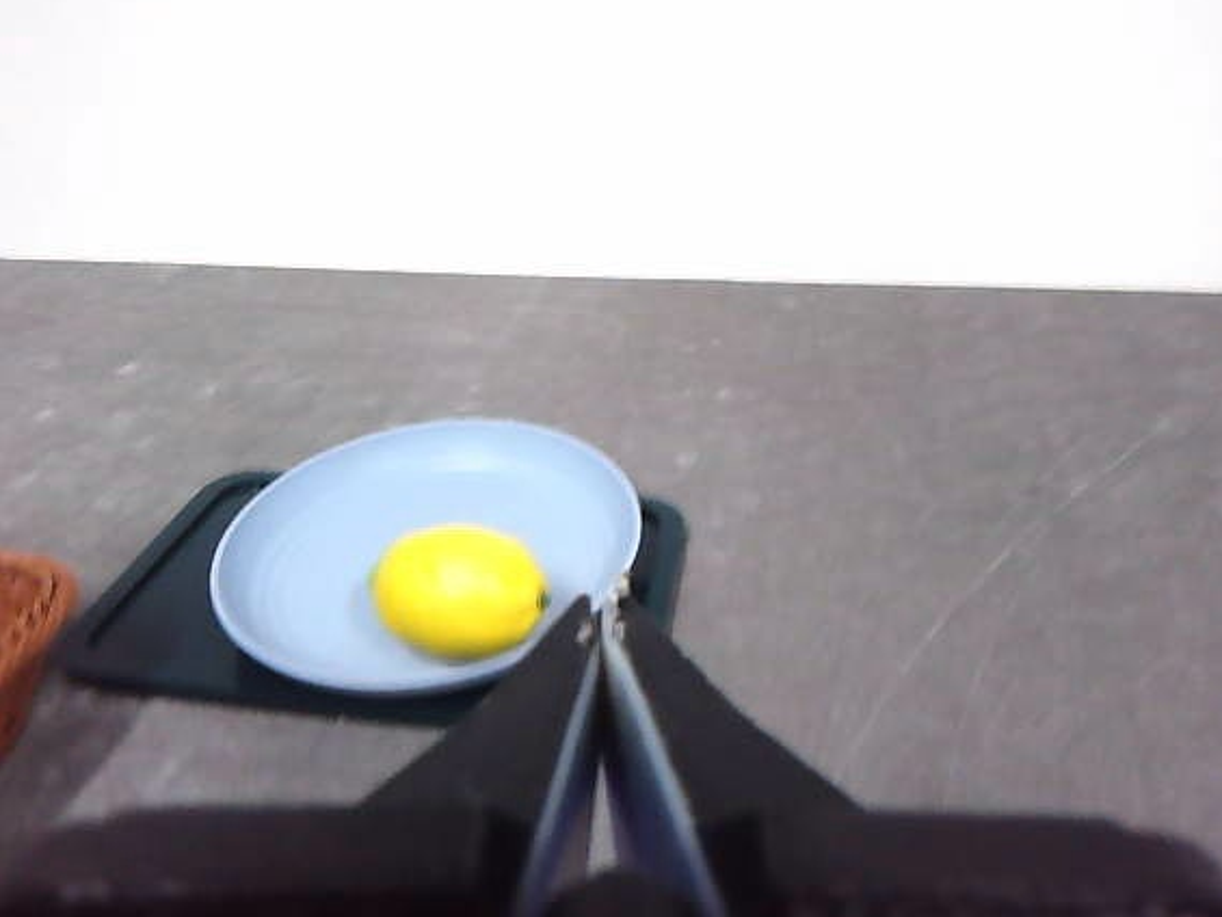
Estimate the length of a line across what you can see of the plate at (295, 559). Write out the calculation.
Physical span: about 19.2 cm
Edges: (210, 594), (639, 522)
Span in pixels = sqrt((639 - 210)^2 + (594 - 522)^2) = 435 px
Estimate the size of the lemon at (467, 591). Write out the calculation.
Physical span: about 7.3 cm
Edges: (370, 591), (546, 591)
Span in pixels = 546 - 370 = 176 px
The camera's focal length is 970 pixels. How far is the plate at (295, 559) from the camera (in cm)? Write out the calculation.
Distance = focal length * physical span / span in pixels = 970 * 19.2 / 435 = 42.8 cm
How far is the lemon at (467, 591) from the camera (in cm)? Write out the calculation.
Distance = focal length * physical span / span in pixels = 970 * 7.3 / 176 = 40.2 cm
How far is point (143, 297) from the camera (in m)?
0.799
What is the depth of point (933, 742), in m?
0.380
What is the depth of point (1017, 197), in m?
0.728
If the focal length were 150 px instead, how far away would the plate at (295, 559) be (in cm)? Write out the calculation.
Distance = focal length * physical span / span in pixels = 150 * 19.2 / 435 = 6.6 cm
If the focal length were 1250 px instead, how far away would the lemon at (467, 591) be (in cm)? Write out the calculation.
Distance = focal length * physical span / span in pixels = 1250 * 7.3 / 176 = 51.8 cm
